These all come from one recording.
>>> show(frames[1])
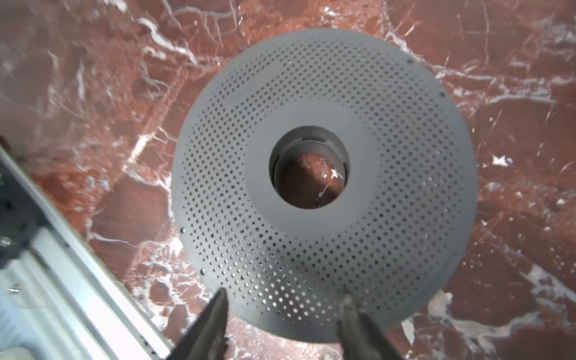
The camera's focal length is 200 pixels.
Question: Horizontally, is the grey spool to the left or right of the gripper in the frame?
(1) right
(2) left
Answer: 1

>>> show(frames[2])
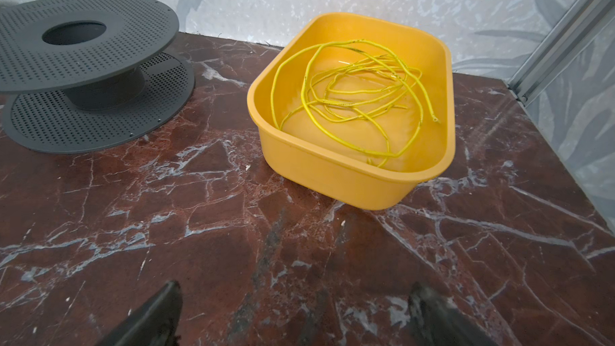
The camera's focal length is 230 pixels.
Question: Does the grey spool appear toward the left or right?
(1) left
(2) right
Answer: 1

